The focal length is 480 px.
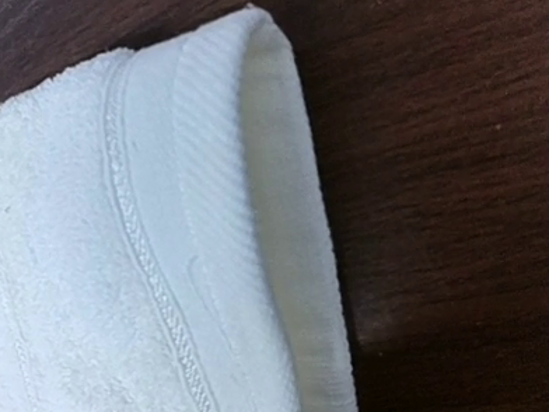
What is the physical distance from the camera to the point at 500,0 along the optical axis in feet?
0.24

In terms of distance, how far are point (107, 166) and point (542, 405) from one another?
0.10 m

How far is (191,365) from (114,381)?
1.09 inches

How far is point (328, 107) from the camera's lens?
0.09 m

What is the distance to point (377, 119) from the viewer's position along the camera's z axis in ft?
0.28

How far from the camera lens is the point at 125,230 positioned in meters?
0.09

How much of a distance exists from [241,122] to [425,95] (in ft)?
0.11

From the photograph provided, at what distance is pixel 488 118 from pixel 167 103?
0.06 metres

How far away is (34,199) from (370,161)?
81 millimetres

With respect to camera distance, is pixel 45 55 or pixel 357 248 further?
pixel 45 55

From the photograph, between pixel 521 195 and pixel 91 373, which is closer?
pixel 521 195

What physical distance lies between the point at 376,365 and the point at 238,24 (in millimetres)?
68

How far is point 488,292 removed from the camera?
7.8 centimetres

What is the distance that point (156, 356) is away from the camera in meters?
0.10

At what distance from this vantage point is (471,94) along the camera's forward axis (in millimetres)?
77

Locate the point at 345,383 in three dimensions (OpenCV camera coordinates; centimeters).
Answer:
(1.4, 3.5, 8.8)

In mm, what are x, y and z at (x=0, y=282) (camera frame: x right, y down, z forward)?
(-82, 23, 125)

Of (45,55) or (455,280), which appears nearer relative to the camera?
(455,280)

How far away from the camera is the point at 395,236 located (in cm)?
8.5

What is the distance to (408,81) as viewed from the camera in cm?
8.1

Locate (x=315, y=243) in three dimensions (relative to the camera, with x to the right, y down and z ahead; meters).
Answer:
(0.008, 0.007, 0.087)
